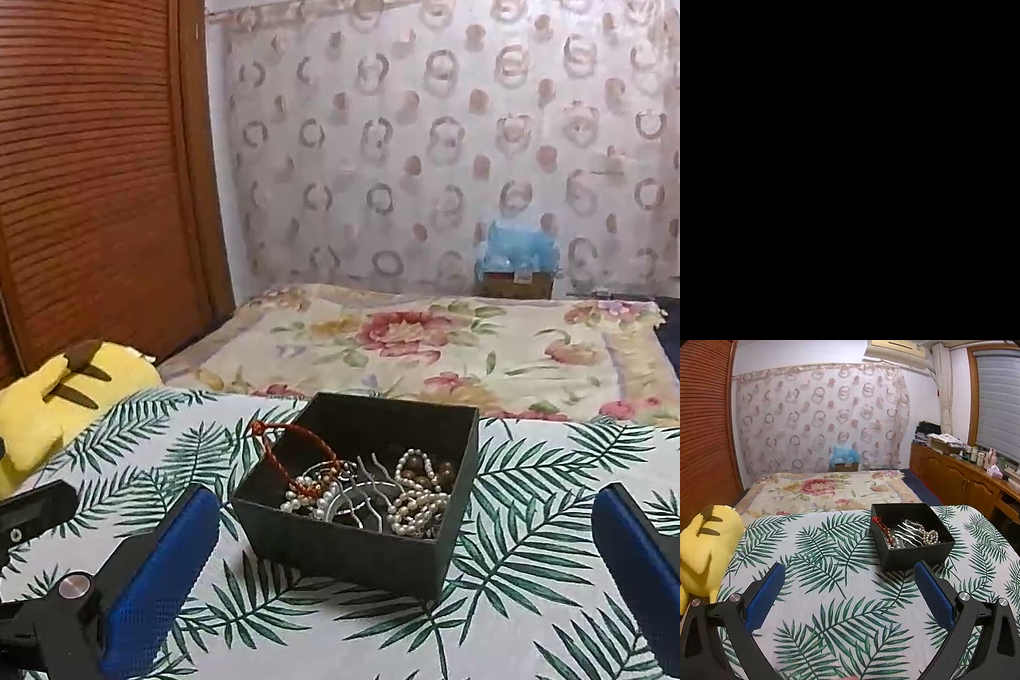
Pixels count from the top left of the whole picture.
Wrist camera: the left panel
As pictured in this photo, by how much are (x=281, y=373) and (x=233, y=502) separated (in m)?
0.87

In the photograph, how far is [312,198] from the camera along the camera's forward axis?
2.23m

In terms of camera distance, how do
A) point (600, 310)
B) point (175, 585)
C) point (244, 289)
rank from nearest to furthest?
point (175, 585), point (600, 310), point (244, 289)

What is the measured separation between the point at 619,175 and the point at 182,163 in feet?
5.80

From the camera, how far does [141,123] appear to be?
3.674 ft

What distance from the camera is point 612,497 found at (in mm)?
88

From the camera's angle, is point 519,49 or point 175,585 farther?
point 519,49

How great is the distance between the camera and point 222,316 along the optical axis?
1.56 m

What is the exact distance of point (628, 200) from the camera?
1.70 meters

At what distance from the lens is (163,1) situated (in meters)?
1.06

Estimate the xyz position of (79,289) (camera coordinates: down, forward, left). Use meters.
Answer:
(-0.125, 0.985, 0.634)

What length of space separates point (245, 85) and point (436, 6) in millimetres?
1010

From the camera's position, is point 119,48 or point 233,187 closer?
point 119,48

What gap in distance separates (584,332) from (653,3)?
1657 mm

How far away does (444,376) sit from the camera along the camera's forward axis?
1.02 metres

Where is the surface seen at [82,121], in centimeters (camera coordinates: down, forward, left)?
(-53.2, 91.5, 65.1)

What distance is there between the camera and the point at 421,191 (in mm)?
2050

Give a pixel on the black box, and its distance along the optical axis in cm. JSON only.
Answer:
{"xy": [360, 554], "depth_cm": 23.3}
